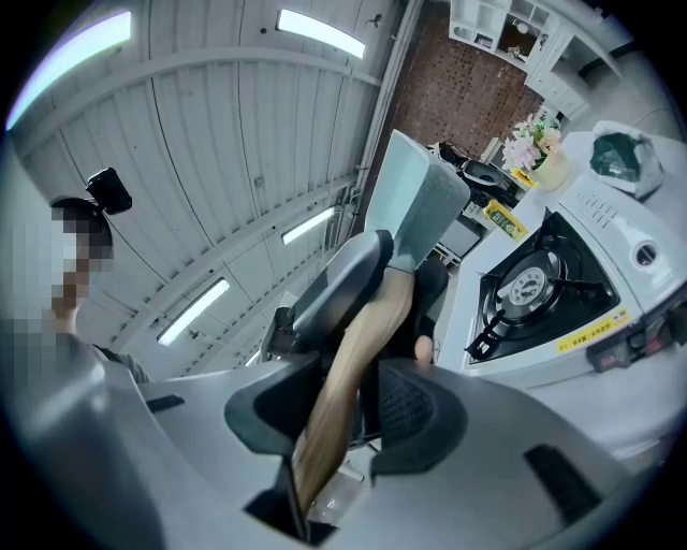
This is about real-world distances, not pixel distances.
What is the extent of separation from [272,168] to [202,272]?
1.619 meters

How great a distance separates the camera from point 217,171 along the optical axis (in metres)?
1.259

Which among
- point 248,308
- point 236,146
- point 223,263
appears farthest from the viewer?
point 248,308

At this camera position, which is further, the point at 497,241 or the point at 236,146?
the point at 236,146

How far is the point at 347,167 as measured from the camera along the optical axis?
10.310ft

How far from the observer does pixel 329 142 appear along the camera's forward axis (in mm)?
2277

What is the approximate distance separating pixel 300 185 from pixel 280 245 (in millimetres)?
1178

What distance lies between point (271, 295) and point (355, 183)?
3.245 metres

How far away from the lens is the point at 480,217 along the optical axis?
202.9 centimetres

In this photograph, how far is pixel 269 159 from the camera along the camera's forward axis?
169.0 cm

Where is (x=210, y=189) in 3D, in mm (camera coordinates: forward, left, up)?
(1325, 1471, 930)

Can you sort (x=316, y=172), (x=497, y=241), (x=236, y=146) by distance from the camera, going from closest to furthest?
(x=497, y=241) < (x=236, y=146) < (x=316, y=172)

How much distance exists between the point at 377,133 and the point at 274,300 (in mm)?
4160

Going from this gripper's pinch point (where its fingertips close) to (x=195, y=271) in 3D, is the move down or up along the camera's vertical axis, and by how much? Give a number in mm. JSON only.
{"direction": "up", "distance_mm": 110}

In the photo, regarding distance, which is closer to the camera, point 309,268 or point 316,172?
point 316,172

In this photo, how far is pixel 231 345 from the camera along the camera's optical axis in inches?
122.95

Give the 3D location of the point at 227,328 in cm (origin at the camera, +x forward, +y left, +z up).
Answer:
(287.3, 252.7, -109.9)

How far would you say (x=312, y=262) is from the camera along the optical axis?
4241 millimetres

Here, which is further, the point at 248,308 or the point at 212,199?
the point at 248,308

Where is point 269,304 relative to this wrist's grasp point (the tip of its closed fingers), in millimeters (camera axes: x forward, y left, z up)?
(3543, 1848, -636)

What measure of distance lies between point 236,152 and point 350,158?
2.440 metres

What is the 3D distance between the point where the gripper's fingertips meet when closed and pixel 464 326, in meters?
0.481

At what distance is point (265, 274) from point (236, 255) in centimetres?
97.6

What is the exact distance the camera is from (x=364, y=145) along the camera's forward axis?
9.962ft

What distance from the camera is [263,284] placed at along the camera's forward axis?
3.235 meters

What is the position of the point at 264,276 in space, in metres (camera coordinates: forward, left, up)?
(3.132, 1.703, -0.016)

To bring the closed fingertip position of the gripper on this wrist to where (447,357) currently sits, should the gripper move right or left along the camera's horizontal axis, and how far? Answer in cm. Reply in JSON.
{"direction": "right", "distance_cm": 29.3}
